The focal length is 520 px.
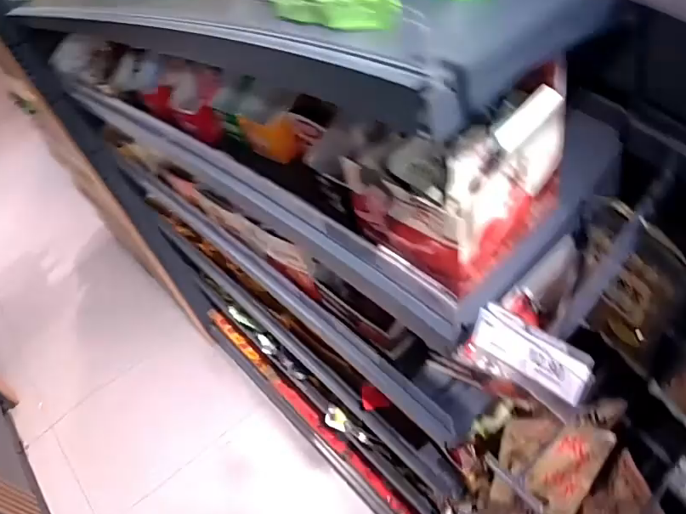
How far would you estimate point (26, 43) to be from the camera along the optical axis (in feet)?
3.436

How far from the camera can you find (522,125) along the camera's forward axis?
1.340 feet

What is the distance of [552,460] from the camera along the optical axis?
693mm

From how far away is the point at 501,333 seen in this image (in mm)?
399

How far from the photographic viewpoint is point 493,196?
42.7 cm

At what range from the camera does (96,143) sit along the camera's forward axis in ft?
4.390

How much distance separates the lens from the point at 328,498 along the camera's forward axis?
5.184 ft

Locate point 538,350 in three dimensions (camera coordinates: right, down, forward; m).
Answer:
(0.152, 0.063, 0.374)

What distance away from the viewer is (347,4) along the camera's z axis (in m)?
0.330

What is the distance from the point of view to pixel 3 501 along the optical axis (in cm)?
140.3
